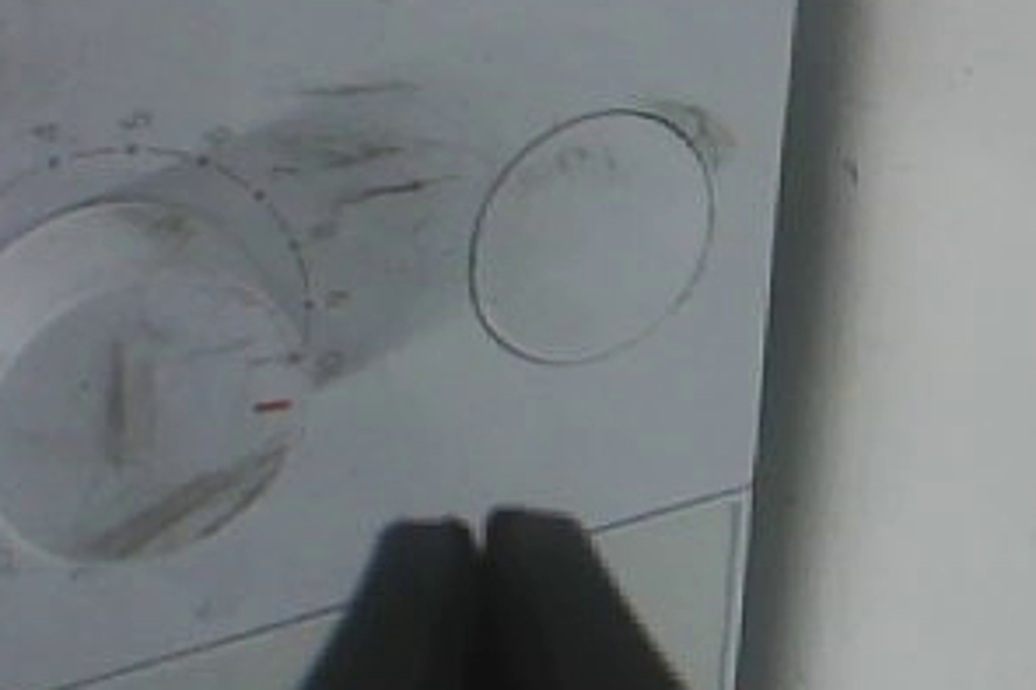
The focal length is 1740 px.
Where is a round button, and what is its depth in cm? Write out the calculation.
Location: (589, 232)
Opposite edges: (494, 337), (687, 143)
Size in the image = √((687 - 494)² + (337 - 143)²) = 274 px
Real size ≈ 3.6 cm
Depth = focal length · real size / size in the image = 1740 · 3.6 / 274 = 22.9 cm
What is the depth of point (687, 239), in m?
0.235
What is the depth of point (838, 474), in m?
0.267
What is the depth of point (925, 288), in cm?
24.0
